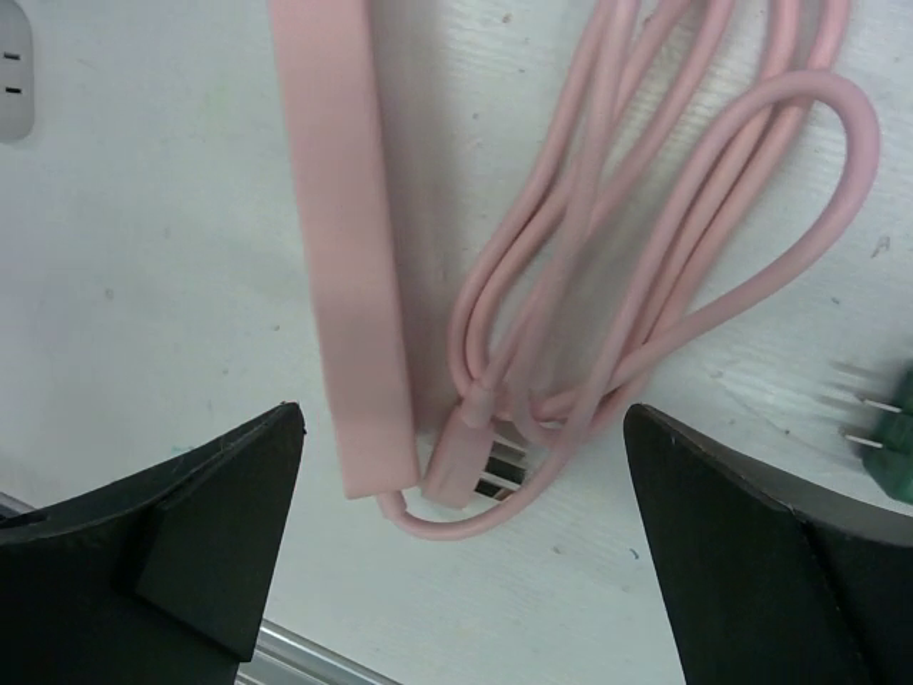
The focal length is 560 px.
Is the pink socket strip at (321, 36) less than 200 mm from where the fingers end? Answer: yes
